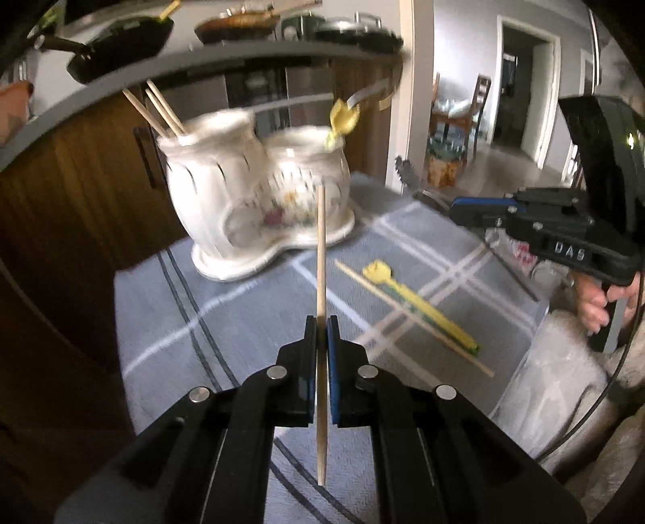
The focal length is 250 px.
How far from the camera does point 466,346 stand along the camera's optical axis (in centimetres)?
17.5

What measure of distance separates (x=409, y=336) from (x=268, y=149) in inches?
7.82

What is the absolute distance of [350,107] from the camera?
0.606ft

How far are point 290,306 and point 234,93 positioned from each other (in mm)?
549

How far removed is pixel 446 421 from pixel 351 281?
0.191 meters

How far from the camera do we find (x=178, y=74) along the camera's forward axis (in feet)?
1.195

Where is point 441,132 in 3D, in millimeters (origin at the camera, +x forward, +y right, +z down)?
(2122, 1283, -1391)

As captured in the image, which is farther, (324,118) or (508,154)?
(508,154)

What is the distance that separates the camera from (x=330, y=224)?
24.6 centimetres

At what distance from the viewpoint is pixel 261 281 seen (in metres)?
0.244

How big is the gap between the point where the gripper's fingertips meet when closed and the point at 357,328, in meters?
0.081

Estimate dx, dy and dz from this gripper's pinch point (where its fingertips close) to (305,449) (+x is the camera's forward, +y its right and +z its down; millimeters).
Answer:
(1, -9, 88)

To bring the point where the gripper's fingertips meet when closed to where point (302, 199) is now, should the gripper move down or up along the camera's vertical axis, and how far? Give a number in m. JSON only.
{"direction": "up", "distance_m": 0.091}

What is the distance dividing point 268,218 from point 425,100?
4.037ft

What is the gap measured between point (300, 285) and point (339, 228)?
0.075 m

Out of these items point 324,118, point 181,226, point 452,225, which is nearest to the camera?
point 452,225

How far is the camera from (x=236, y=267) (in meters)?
0.227

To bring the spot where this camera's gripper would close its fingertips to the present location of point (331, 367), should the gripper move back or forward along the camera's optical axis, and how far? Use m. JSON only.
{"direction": "back", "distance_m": 0.047}

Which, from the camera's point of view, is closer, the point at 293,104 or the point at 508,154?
the point at 293,104

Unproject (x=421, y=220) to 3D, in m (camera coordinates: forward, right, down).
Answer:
(0.310, 0.137, -0.058)

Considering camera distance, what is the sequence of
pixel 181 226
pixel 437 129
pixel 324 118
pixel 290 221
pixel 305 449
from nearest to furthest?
pixel 305 449 → pixel 290 221 → pixel 181 226 → pixel 324 118 → pixel 437 129

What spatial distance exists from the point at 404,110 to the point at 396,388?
3.938 feet

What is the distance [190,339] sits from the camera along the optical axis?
19.3 centimetres

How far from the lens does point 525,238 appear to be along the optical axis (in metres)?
0.113

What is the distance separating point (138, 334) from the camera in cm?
19.3

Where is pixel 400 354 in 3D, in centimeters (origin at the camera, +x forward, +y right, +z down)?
(18.1, 6.4, 7.2)

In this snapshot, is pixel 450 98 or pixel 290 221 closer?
pixel 290 221
